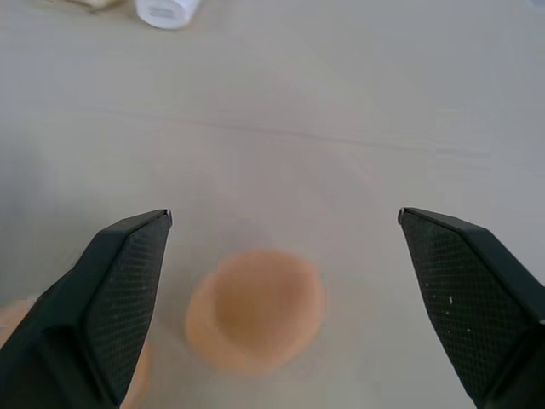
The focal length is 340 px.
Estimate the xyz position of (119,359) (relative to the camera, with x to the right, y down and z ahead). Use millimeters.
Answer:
(-29, 31, 66)

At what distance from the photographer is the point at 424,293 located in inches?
3.44

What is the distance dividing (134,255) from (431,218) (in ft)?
0.237

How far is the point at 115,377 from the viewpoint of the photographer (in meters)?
0.065

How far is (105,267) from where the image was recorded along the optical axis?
2.50 inches

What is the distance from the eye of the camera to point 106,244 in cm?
7.0

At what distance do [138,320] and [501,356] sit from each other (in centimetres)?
7.4

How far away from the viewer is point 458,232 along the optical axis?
7.4 cm

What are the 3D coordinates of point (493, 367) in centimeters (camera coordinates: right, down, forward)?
(4.2, 3.1, 6.2)

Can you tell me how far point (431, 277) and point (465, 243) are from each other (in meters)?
0.017

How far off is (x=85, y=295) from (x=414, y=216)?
0.269ft

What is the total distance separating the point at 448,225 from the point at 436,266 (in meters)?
0.011

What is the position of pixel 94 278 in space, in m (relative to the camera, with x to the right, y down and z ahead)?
(-0.032, 0.014, 0.061)

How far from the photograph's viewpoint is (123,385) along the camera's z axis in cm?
6.8

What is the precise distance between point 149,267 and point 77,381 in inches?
1.18

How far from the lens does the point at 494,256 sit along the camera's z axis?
66 mm

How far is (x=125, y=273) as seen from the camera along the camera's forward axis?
0.069 m

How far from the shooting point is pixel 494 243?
0.227 ft
